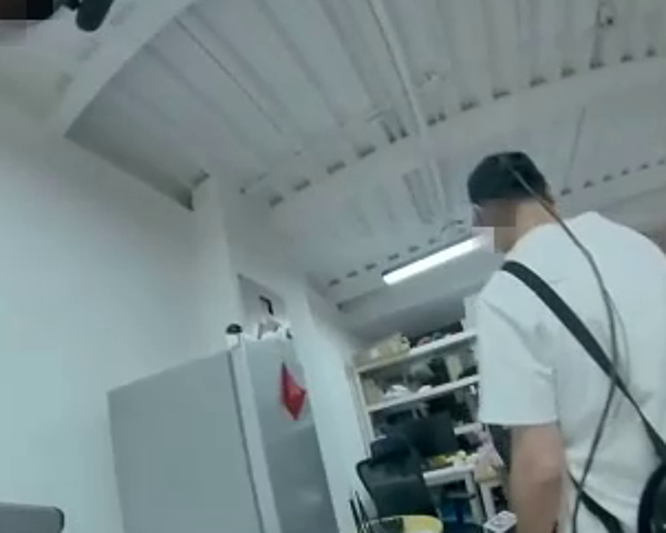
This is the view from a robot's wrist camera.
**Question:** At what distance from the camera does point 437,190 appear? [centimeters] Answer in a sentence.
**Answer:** Point 437,190 sits 241.6 centimeters from the camera.

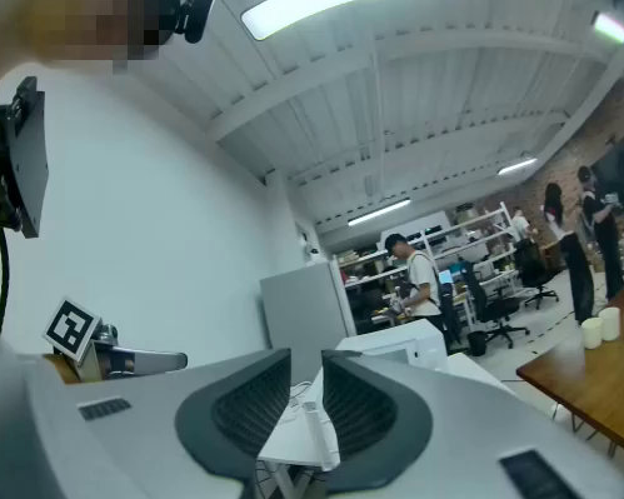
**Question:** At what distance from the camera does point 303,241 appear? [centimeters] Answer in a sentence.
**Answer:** Point 303,241 sits 209.5 centimeters from the camera.

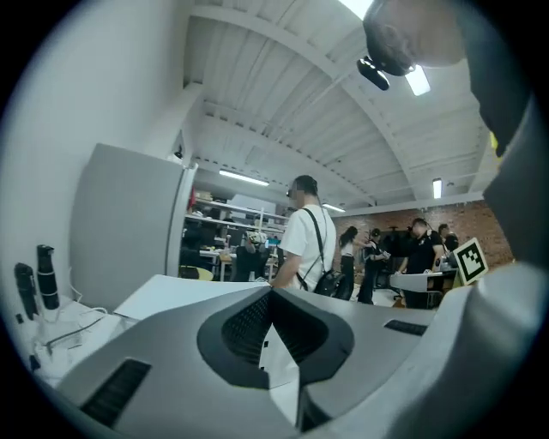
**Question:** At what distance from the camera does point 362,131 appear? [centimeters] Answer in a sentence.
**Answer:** Point 362,131 sits 153.4 centimeters from the camera.

